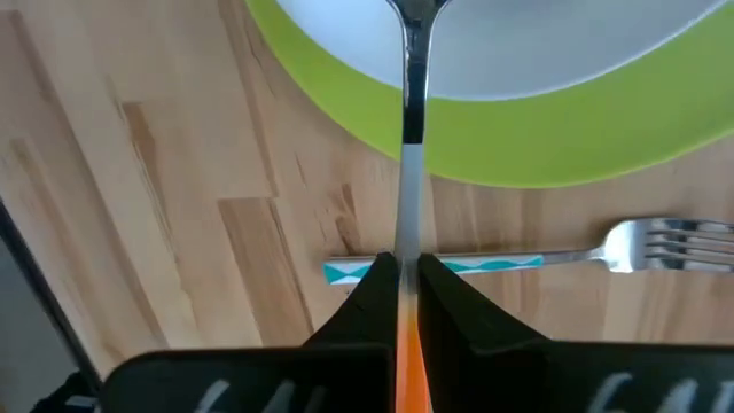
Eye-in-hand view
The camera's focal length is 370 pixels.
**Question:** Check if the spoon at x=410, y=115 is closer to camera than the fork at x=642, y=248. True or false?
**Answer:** True

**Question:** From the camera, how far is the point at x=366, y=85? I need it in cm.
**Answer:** About 17.0 cm from the camera.

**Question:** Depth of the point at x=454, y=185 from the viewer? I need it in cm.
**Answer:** The camera is 18.5 cm from the point at x=454, y=185.

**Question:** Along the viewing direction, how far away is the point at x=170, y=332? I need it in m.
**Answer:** 0.279 m.

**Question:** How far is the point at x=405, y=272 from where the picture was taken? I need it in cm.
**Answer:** Its depth is about 9.2 cm.

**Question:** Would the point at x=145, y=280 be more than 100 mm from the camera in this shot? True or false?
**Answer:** True

